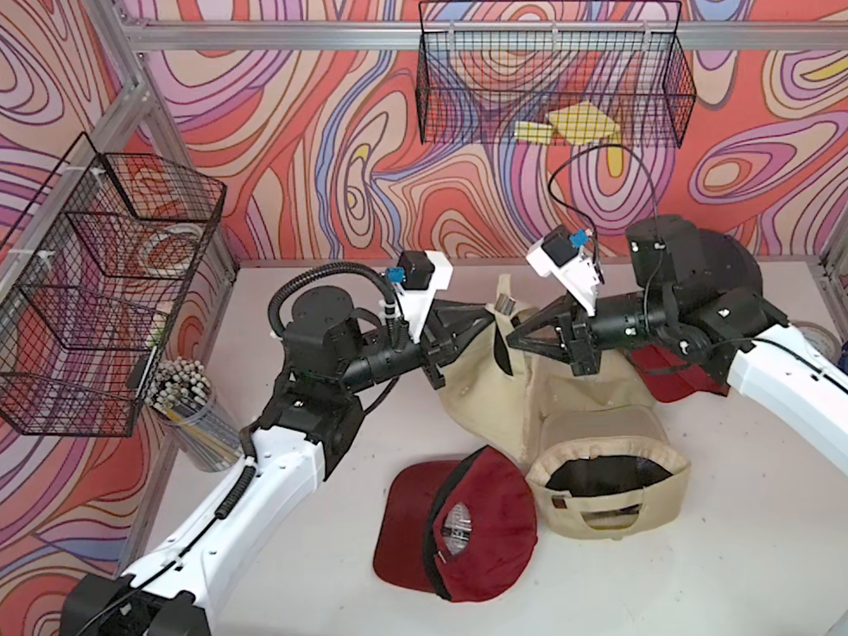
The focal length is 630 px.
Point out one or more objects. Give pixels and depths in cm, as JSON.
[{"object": "dark red cap front", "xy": [465, 529], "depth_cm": 89.0}, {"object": "beige cap upside down", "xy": [596, 474], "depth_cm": 89.2}, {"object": "grey Colorado cap", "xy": [699, 261], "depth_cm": 60.3}]
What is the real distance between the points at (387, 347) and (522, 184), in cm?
58.3
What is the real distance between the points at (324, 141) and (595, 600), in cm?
83.1
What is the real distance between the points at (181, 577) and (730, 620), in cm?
68.4
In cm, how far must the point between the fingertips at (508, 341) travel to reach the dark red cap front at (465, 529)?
32.8
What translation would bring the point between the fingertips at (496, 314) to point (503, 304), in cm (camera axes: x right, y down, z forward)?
0.7, -1.1, -1.4
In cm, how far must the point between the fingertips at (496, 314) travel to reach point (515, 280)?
6.9
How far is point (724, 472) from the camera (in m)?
0.95
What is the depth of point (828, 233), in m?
1.23
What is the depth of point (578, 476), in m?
0.88
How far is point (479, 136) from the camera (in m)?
1.07
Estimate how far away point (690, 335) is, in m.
0.57
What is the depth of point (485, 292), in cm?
69.7
